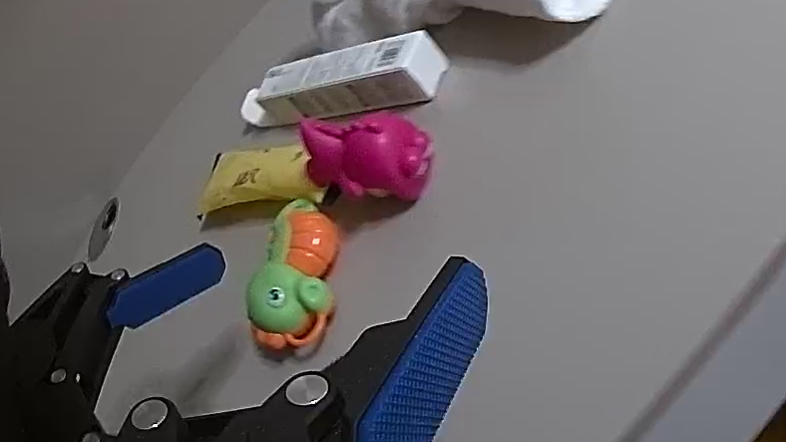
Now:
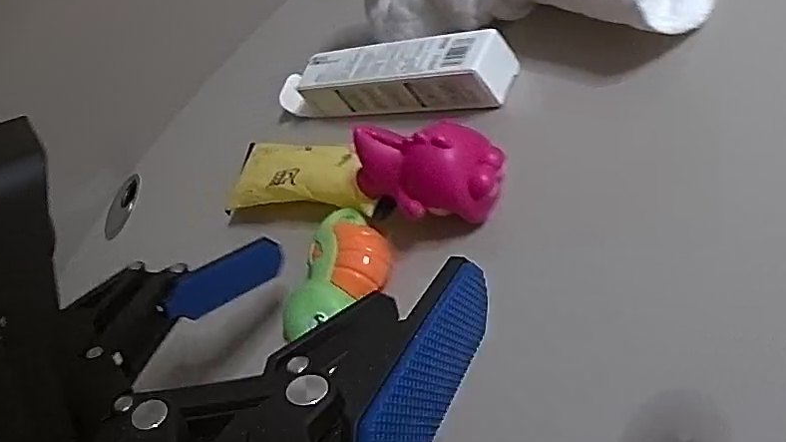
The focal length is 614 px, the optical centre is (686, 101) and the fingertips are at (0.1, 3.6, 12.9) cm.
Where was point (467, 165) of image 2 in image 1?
[397, 147]
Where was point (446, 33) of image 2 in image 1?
[381, 38]
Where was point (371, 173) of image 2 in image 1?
[318, 162]
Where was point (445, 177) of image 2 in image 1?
[379, 159]
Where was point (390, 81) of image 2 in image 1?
[335, 84]
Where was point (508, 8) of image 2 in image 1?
[436, 13]
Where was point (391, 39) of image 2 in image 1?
[336, 48]
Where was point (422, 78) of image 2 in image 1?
[361, 79]
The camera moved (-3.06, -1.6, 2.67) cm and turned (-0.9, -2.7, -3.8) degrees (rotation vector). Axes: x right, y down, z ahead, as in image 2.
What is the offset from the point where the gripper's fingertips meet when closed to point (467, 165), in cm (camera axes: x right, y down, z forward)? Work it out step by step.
Same point in image 1: (397, 147)
Lens distortion: noticeable, but triangulation still works here
Corrected for the turn = (397, 147) rotated by (0.9, 2.7, 3.8) degrees = (430, 119)
Parallax in y = 119 − 165 = -46 px
Pixels from centre = 119 − 101 = 18 px
Depth = (focal length × move down − pixels from centre × move ahead) / parallax = (614 × (-1.6) − 18 × 2.67) / (-46) = (-982.4 − 48.06) / (-46) = -1030.46 / (-46) = 22.4 cm
Right of the camera ≈ -8.4 cm
Down from the camera ≈ 2.4 cm
Offset = (right, down, depth) − fingertips = (-8.4, 2.4, 22.4) − (0.1, 3.6, 12.9) = (-8.5, -1.2, 9.5) cm
Between the fingers? no
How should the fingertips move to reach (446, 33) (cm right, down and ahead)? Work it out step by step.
Same point in image 1: (381, 38)
Lens distortion: too large to triangulate
Depth ≈ 30.7 cm
Right of the camera ≈ -12.7 cm
Down from the camera ≈ -3.6 cm
Offset = (right, down, depth) − fingertips = (-12.7, -3.6, 30.7) − (0.1, 3.6, 12.9) = (-12.8, -7.2, 17.8) cm
Between the fingers? no
